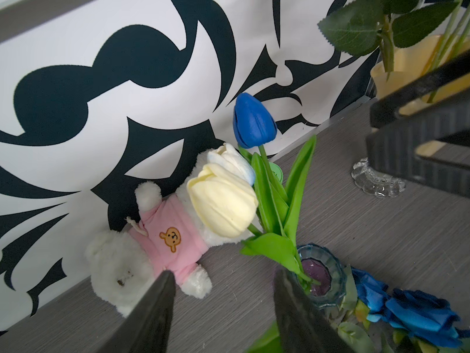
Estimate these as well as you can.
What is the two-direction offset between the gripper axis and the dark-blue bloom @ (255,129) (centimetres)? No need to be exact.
3 cm right and 5 cm up.
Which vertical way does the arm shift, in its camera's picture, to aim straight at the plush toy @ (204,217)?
I'd say up.
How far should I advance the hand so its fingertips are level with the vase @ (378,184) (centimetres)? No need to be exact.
I'd say 28 cm.
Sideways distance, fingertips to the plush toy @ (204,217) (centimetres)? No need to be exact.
It comes to 1 cm left.
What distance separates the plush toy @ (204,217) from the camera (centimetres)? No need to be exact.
Estimated at 11 cm.
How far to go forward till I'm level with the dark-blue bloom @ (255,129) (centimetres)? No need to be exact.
Roughly 8 cm ahead of the tips.
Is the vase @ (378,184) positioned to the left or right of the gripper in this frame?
The answer is right.
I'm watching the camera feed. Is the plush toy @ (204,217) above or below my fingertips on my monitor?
The plush toy @ (204,217) appears above the fingertips in the 2D image.
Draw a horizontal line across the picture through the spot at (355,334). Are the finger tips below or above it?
In the picture, the finger tips are above the spot at (355,334).
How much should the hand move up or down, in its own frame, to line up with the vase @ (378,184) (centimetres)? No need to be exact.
It's 11 cm down in the gripper's frame.
